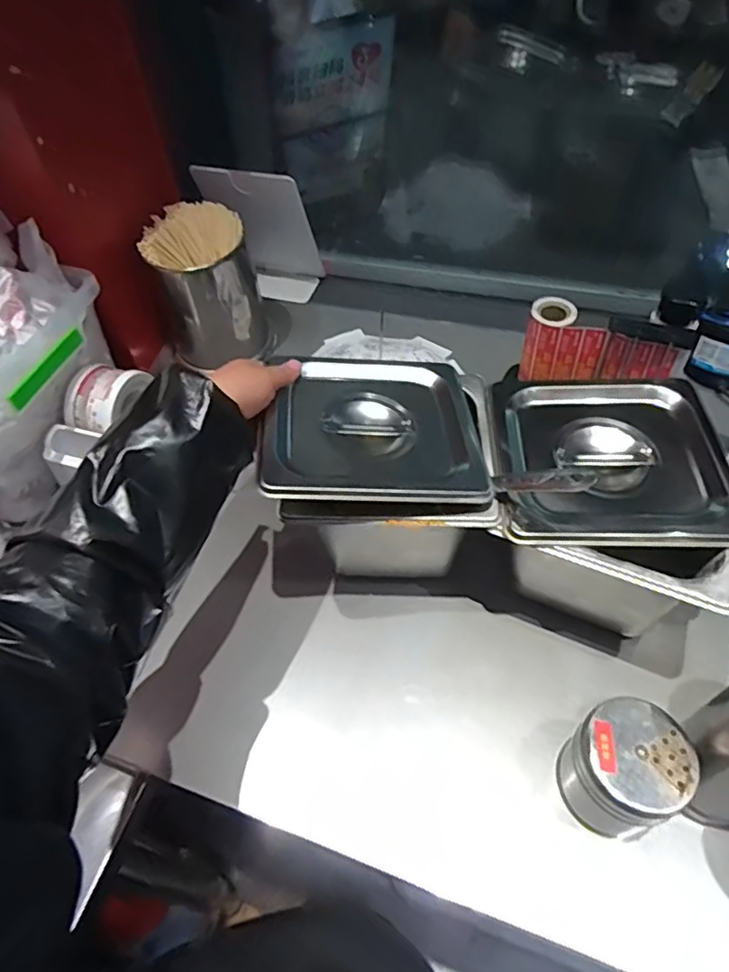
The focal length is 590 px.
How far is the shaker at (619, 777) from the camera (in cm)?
41.1
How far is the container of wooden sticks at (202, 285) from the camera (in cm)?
76.6
